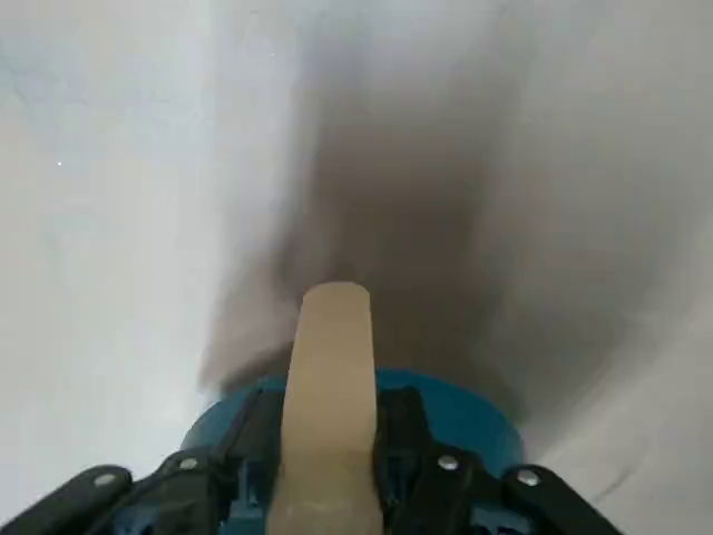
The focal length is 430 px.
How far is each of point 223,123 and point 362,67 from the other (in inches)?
2.53

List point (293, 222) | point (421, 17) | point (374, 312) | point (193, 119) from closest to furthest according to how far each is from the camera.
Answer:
1. point (421, 17)
2. point (193, 119)
3. point (293, 222)
4. point (374, 312)

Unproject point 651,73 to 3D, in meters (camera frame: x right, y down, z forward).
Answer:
(0.119, -0.082, 0.175)

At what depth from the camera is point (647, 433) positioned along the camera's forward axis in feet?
0.99

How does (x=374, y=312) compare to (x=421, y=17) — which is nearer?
(x=421, y=17)

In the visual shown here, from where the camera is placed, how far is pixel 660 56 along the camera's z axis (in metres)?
0.17

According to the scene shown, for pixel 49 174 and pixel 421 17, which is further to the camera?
pixel 49 174

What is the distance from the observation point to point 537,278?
23.0cm

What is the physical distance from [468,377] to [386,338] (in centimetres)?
6.3

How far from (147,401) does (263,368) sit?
0.283ft

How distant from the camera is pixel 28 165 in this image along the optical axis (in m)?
0.20

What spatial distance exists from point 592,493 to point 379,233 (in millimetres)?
294

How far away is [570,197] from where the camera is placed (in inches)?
8.08

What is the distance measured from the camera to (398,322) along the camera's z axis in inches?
9.71

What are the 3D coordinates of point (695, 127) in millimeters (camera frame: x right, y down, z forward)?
(147, -63, 187)

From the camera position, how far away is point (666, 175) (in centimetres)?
19.9

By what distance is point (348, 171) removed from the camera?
19.8cm

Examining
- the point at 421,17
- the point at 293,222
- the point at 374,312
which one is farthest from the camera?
the point at 374,312

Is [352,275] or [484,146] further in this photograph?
[352,275]

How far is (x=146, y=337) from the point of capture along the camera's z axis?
252 mm

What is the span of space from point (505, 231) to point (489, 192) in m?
0.02

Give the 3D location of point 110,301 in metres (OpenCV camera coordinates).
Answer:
(-0.138, 0.016, 0.238)

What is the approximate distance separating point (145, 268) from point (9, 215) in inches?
2.60
